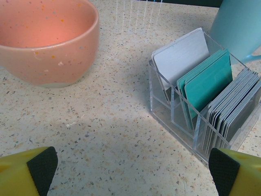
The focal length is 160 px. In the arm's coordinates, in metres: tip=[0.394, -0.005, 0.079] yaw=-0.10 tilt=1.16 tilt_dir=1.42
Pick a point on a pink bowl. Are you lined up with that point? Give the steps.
Pink bowl: pixel (47, 41)
Where the gripper would land, going straight down: (124, 181)
Offset right in the picture ≈ -0.117 m
Offset up in the picture ≈ 0.164 m
Picture right, in the arm's axes = (cos(yaw), sin(yaw)) = (cos(-0.10), sin(-0.10)) = (0.995, -0.100)
Picture up, in the arm's axes = (-sin(yaw), cos(yaw)) = (0.100, 0.995)
Move = offset right × picture right + offset up × picture up = -0.117 × (0.995, -0.100) + 0.164 × (0.100, 0.995) = (-0.100, 0.175) m
Goal = tip + move = (0.394, -0.005) + (-0.100, 0.175) = (0.294, 0.170) m
Length of the move = √((-0.100)² + 0.175²) = 0.202 m
Lined up (within 0.02 m)? 0.202 ≥ 0.02, so no
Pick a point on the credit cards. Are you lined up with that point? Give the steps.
Credit cards: pixel (208, 85)
Where the gripper would land, going straight down: (124, 181)
Offset right in the picture ≈ 0.077 m
Offset up in the picture ≈ 0.079 m
Picture right, in the arm's axes = (cos(yaw), sin(yaw)) = (cos(-0.10), sin(-0.10)) = (0.995, -0.100)
Picture up, in the arm's axes = (-sin(yaw), cos(yaw)) = (0.100, 0.995)
Move = offset right × picture right + offset up × picture up = 0.077 × (0.995, -0.100) + 0.079 × (0.100, 0.995) = (0.085, 0.071) m
Goal = tip + move = (0.394, -0.005) + (0.085, 0.071) = (0.479, 0.066) m
Length of the move = √(0.085² + 0.071²) = 0.111 m
Lined up (within 0.02 m)? 0.111 ≥ 0.02, so no
